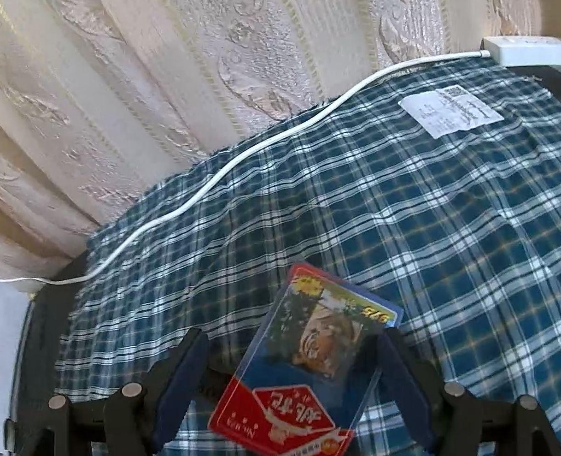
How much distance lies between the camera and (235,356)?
0.533ft

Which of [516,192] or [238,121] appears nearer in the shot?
[516,192]

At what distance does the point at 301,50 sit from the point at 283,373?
28.5 centimetres

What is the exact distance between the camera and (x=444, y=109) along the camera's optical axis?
0.213m

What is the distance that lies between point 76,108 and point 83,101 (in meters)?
0.013

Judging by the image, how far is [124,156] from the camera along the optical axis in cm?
31.3

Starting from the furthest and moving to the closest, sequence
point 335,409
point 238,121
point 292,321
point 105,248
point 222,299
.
point 105,248
point 238,121
point 222,299
point 292,321
point 335,409

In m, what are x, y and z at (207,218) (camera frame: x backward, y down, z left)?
(-0.268, -0.010, 0.071)

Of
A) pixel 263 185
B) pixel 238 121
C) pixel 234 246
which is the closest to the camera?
pixel 234 246

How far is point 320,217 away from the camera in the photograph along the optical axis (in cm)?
20.0

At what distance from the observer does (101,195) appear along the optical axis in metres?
0.353

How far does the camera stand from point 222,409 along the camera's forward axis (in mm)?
103

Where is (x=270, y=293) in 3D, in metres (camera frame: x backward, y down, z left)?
(-0.181, 0.042, 0.007)

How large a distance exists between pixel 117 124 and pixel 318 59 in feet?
0.761

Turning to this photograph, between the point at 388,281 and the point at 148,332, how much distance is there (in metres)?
0.198

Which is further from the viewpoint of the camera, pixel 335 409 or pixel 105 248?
pixel 105 248

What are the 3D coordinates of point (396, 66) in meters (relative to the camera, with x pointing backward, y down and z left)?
(-0.265, -0.188, -0.128)

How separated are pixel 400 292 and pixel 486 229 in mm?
65

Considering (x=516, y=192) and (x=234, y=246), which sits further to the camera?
(x=234, y=246)

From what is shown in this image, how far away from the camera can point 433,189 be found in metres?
0.170

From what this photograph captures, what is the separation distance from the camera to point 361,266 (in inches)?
6.37

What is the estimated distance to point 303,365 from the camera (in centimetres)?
11.1

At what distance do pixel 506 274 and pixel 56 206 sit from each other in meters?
0.514
